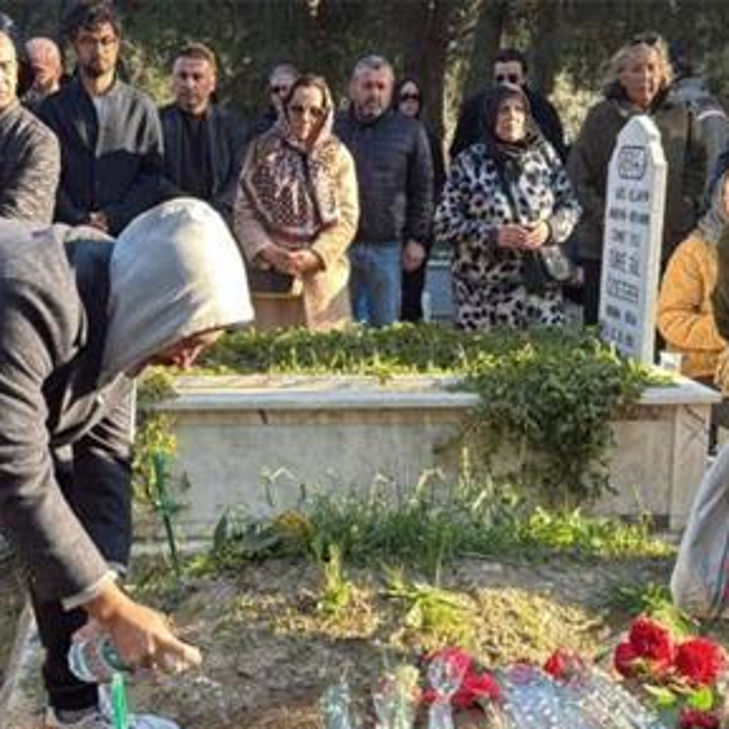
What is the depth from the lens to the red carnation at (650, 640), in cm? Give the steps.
Edges: (626, 640), (675, 640)
Actual span parallel to the image plane: about 9.6 cm
Span in the image = 675 - 626 = 49 px
Focal length: about 1290 px
Depth = focal length * actual span / span in the image = 1290 * 9.6 / 49 = 252.7 cm
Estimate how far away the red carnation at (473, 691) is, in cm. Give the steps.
Edges: (454, 694), (499, 694)
Actual span parallel to the image plane: about 9.8 cm
Span in the image = 499 - 454 = 45 px
Depth = focal length * actual span / span in the image = 1290 * 9.8 / 45 = 280.9 cm
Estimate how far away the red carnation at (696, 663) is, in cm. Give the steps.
Edges: (673, 661), (726, 661)
Actual span parallel to the image plane: about 10.5 cm
Span in the image = 726 - 673 = 53 px
Depth = focal length * actual span / span in the image = 1290 * 10.5 / 53 = 255.6 cm
